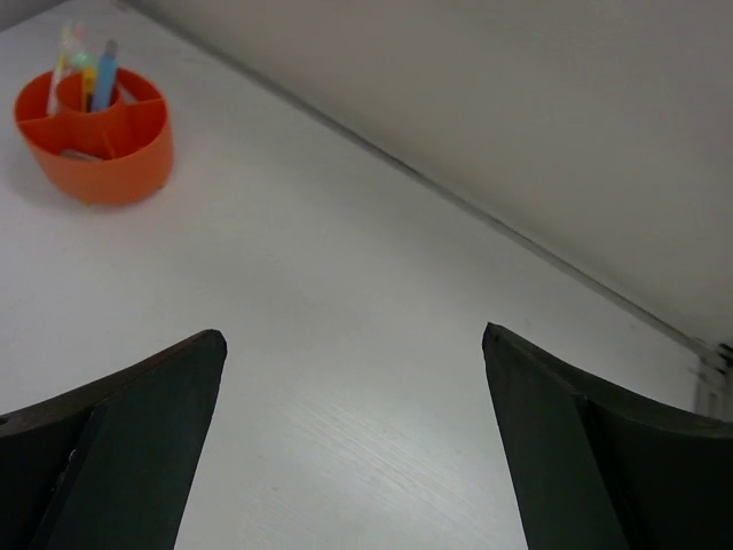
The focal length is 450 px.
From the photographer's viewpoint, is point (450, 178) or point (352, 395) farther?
point (450, 178)

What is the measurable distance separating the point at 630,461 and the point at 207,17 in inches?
31.72

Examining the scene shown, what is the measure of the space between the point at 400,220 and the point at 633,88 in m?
0.314

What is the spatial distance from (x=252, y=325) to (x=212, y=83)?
0.391 m

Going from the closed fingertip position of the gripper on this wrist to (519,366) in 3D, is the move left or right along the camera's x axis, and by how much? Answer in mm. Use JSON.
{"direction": "right", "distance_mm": 43}

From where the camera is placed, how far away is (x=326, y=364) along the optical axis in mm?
518

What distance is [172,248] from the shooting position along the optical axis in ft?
1.751

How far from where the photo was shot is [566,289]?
2.180 ft

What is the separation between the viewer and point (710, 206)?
0.531 meters

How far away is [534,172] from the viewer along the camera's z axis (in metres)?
0.615

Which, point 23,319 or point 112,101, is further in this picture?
point 112,101

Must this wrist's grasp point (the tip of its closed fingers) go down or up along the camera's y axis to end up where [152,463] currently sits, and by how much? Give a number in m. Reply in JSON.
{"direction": "down", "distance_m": 0.022}

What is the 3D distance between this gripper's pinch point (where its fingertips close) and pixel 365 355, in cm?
39.2

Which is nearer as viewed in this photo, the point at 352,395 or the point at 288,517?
the point at 288,517

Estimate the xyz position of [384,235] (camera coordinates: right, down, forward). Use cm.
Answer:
(2.1, -5.9, 62.3)

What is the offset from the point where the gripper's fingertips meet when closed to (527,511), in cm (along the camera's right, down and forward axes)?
(4.4, 3.8, -3.9)

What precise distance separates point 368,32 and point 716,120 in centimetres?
40.8

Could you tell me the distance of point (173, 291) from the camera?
511 millimetres

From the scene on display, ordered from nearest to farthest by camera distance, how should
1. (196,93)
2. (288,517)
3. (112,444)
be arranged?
(112,444), (288,517), (196,93)

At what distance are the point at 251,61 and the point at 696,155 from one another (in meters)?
0.624

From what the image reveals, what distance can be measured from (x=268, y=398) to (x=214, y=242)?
0.202 meters

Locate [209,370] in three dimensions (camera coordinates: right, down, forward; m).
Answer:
(-0.048, 0.028, 0.135)

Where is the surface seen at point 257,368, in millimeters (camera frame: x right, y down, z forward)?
(-122, 99, 496)

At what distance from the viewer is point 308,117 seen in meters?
0.689

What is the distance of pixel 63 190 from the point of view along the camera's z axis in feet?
1.623

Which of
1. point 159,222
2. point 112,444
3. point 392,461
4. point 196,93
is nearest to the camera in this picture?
point 112,444

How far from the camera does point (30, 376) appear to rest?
43.5cm
